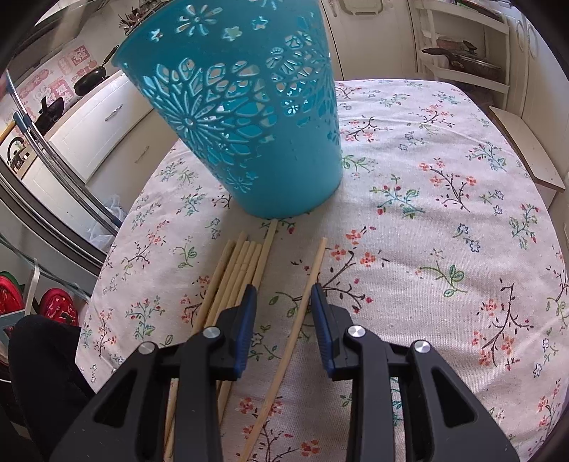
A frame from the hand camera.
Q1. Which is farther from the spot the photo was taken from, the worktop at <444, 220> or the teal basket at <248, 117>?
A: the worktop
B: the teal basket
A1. A: the worktop

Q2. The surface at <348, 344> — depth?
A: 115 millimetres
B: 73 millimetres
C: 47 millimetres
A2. B: 73 millimetres

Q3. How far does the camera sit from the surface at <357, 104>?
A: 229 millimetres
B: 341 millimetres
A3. A: 229 millimetres

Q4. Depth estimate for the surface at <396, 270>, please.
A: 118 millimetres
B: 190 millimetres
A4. A: 118 millimetres

